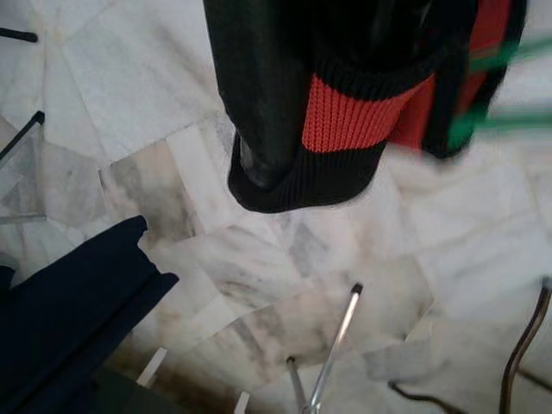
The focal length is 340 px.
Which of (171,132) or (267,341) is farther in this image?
(267,341)

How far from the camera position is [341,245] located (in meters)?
0.926

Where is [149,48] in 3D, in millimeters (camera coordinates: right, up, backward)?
(-301, 394, -818)

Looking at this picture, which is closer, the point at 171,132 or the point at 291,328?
the point at 171,132

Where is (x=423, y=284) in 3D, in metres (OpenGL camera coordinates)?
(0.390, -0.187, -0.909)

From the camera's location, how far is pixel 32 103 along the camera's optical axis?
0.978 metres

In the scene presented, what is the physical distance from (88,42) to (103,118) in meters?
0.187

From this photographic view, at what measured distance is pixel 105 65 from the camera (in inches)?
34.02

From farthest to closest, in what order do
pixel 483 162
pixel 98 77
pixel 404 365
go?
pixel 404 365
pixel 98 77
pixel 483 162

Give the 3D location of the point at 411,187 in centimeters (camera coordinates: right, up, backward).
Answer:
(32.0, 6.1, -80.7)

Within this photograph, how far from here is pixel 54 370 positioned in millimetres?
692

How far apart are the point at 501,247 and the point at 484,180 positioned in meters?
0.181

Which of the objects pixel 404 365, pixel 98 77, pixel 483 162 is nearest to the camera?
pixel 483 162

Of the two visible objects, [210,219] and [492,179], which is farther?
[210,219]

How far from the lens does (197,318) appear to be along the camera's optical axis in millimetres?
1251

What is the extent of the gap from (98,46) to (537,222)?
1121 mm

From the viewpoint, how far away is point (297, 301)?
1.070m

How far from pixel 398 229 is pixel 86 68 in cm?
89.8

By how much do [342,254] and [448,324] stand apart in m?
0.354

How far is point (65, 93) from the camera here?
3.061ft

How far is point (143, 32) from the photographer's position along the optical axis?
804 mm

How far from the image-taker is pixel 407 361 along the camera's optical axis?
3.456ft

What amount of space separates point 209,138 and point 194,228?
29.6 centimetres
